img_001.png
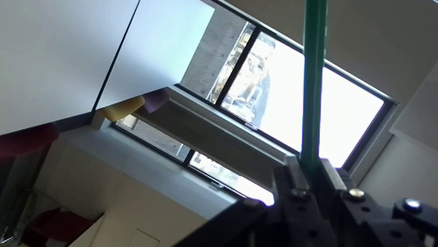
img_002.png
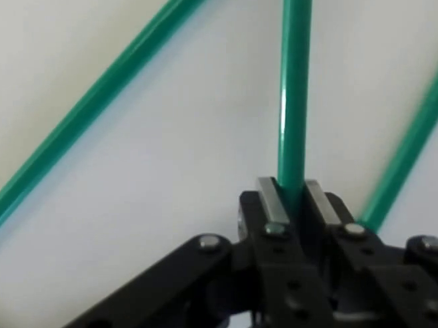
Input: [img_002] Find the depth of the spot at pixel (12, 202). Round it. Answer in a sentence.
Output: I'd say 0.2 m.
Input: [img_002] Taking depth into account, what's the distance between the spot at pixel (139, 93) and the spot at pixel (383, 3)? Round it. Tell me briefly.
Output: Straight line: 0.1 m.
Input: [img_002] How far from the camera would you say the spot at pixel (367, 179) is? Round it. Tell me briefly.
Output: Approximately 0.2 m.
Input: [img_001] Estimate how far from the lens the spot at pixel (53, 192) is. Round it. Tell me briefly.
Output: 3.3 m from the camera.
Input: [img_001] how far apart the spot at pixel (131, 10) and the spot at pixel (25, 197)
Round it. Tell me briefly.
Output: approx 2.5 m
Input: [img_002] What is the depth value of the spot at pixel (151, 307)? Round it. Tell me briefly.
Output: Estimated at 0.1 m.
